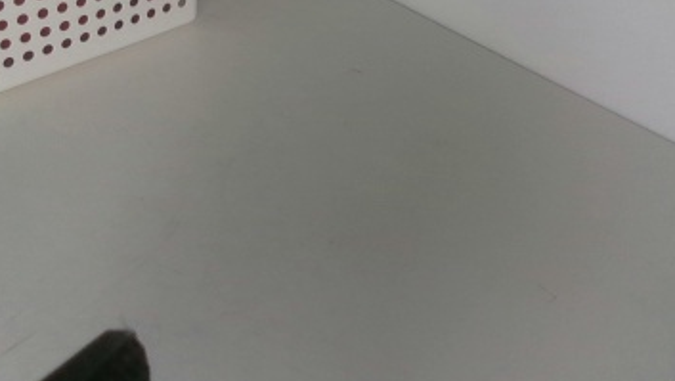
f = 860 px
[request] Given 40 centimeters, is the spot at pixel (257,58) nearer the camera than that? Answer yes or no.
[reply] no
[request] Given 20 centimeters, is the spot at pixel (586,345) nearer the camera than that? Answer yes or no.
[reply] no
[request] Given 80 centimeters, is the spot at pixel (169,186) nearer the camera than that? Answer yes or no.
[reply] yes
[request] Given 30 centimeters, is the spot at pixel (545,8) nearer the camera than that? Answer yes or no.
[reply] no
[request] Given 100 centimeters, is the spot at pixel (333,171) nearer the camera than that? Answer yes or no.
[reply] yes
[request] Given 40 centimeters, is the spot at pixel (459,115) nearer the camera than that? Answer yes or no.
[reply] no
[request] Compute the depth of the spot at pixel (270,22) in camera coordinates. I need it in centimeters. Number only.
[reply] 76.5
[request] Using depth, how far is the spot at pixel (169,186) from the spot at pixel (333,171)? I need it in centimeters. Number only.
[reply] 11.3
